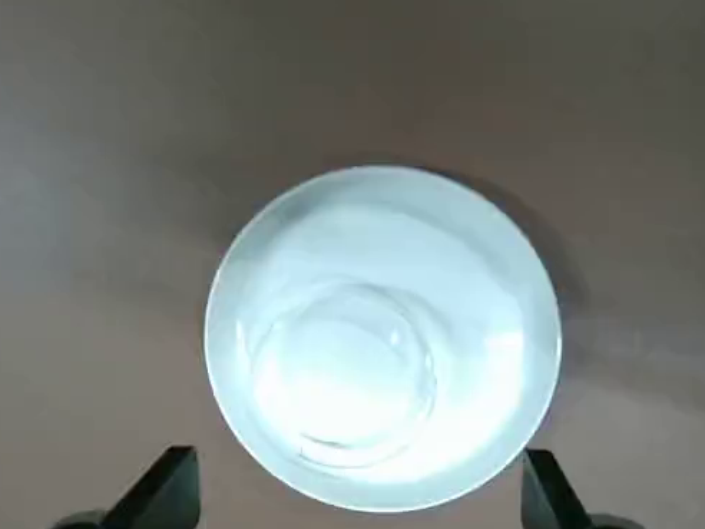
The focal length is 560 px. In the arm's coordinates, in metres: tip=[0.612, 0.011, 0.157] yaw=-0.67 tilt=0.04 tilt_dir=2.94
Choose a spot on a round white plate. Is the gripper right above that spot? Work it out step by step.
Round white plate: at (383, 334)
Spot straight below the gripper: (393, 328)
Offset right in the image ≈ -0.006 m
Offset up in the image ≈ -0.004 m
Image right, in the arm's axes = (cos(yaw), sin(yaw)) = (cos(-0.67), sin(-0.67)) = (0.784, -0.621)
Image up, in the arm's axes = (-sin(yaw), cos(yaw)) = (0.621, 0.784)
Move = offset right × image right + offset up × image up = -0.006 × (0.784, -0.621) + (-0.004) × (0.621, 0.784) = (-0.007, 0.001) m
Target = tip + move = (0.612, 0.011) + (-0.007, 0.001) = (0.605, 0.012) m
Distance to move = √((-0.007)² + 0.001²) = 0.007 m
Lined up (within 0.02 m)? 0.007 < 0.02, so yes
